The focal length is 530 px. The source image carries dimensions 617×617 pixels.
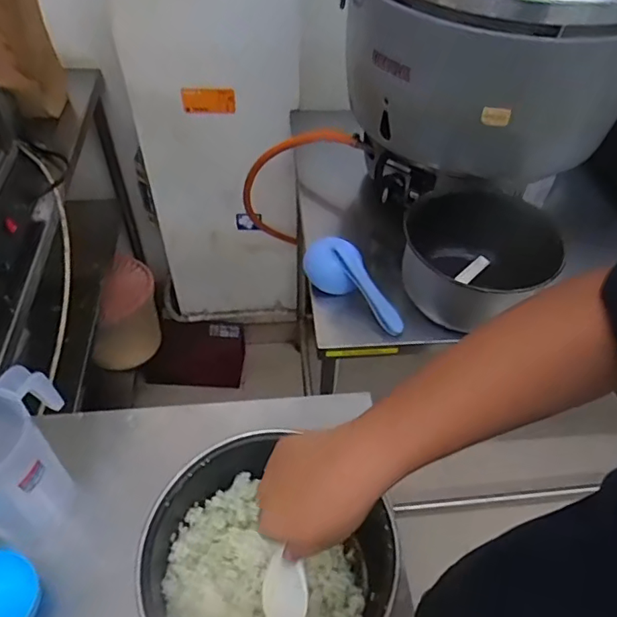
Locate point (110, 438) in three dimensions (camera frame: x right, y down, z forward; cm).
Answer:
(-25.9, 17.3, 71.1)

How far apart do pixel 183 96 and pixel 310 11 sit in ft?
1.129

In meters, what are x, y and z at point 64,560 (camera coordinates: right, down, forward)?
(-0.282, 0.292, 0.620)

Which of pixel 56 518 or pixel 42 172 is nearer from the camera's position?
pixel 56 518

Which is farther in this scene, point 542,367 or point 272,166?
point 272,166

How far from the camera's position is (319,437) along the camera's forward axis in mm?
410

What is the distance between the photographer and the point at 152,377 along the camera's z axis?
1.765m

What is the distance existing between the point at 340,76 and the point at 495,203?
21.89 inches

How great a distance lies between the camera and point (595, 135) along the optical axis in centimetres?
86.9

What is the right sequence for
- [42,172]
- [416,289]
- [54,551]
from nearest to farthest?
[54,551] < [416,289] < [42,172]

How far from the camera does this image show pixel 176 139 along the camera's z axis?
1348mm

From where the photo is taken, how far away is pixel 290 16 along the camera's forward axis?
1.110m

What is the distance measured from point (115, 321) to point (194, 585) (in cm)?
126.2

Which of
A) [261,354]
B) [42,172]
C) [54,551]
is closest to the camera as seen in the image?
[54,551]

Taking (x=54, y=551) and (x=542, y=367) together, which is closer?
(x=542, y=367)

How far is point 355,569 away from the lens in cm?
58.3

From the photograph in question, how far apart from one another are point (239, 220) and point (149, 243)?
1.171 ft

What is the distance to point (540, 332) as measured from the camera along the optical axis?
0.370 meters

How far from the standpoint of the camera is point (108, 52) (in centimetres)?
135.2

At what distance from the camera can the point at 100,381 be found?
5.531ft

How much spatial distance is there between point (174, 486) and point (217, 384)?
133.2 centimetres

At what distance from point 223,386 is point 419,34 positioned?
1351 mm

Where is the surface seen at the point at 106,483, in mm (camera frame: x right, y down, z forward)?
(-258, 225, 688)
